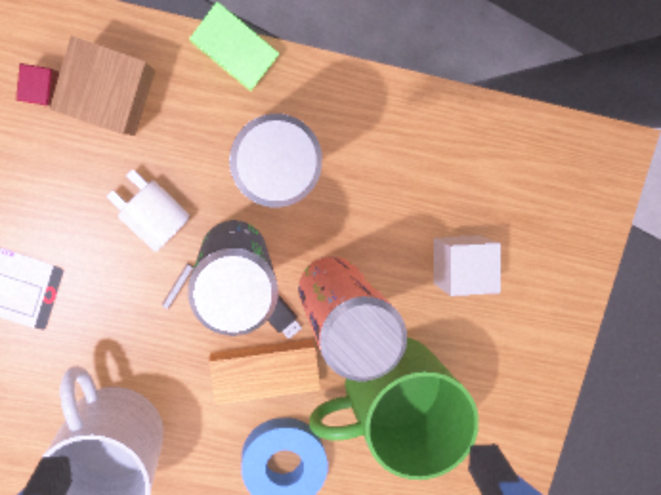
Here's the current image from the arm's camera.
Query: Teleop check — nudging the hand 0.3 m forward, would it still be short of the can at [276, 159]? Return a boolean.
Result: False
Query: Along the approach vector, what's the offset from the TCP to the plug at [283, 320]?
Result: The axial distance from the jaws to the plug at [283, 320] is 0.318 m.
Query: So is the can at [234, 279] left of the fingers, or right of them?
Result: The can at [234, 279] is positioned to the gripper's left.
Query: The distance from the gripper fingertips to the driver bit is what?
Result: The driver bit is located 0.333 m from the end effector's fingertips.
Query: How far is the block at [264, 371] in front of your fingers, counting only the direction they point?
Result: The fingertips would draw even with the block at [264, 371] after a forward move of 0.302 m.
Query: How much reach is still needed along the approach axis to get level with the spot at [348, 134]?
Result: Along where the gripper points, the separation between its tips and the spot at [348, 134] is 0.344 m.
